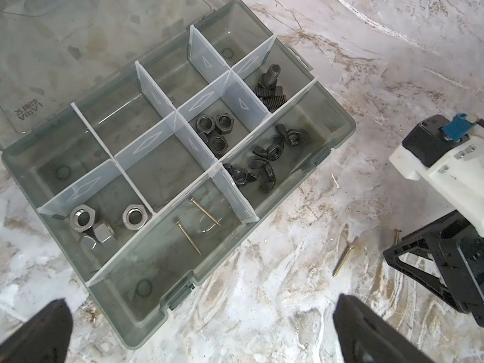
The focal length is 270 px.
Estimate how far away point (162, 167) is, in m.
0.301
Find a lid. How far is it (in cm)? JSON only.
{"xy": [32, 44], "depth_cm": 32.3}
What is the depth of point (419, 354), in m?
0.066
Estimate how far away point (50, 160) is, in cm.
28.9
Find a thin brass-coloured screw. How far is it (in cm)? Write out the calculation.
Position in the image: (349, 248)
Edge pixels: (333, 276), (351, 244)
Size in the image = sqrt((351 - 333)^2 + (276 - 244)^2) = 37 px
Real size ≈ 4.0 cm
Distance from the camera = focal length * real size / size in the image = 270 * 4.0 / 37 = 29.2 cm
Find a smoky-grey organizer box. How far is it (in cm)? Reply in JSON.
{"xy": [83, 51], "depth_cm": 32.8}
